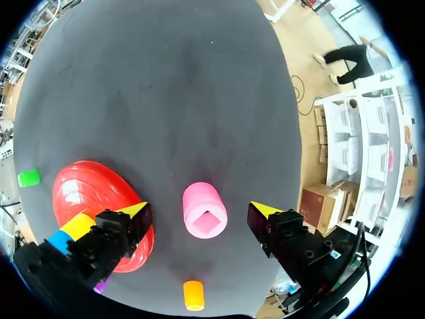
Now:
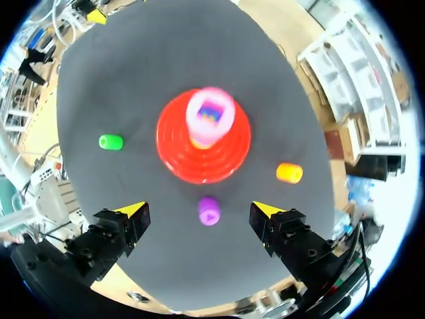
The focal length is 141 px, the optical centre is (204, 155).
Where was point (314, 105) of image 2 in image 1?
[307, 159]
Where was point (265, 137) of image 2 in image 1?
[177, 256]
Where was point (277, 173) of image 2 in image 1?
[183, 285]
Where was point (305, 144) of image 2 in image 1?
[242, 270]
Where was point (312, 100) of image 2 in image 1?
[308, 153]
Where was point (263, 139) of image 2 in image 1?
[174, 257]
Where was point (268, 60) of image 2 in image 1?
[257, 133]
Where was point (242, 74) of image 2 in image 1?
[179, 156]
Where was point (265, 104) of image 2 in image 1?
hidden
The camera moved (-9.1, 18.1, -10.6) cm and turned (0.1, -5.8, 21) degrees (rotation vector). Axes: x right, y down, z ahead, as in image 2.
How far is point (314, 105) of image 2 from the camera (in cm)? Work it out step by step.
In image 1: (307, 159)
Lens distortion: too large to triangulate
Depth by eye: about 102.6 cm
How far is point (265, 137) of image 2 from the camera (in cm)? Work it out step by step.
In image 1: (177, 256)
Lens distortion: too large to triangulate
Depth by eye: about 26.4 cm
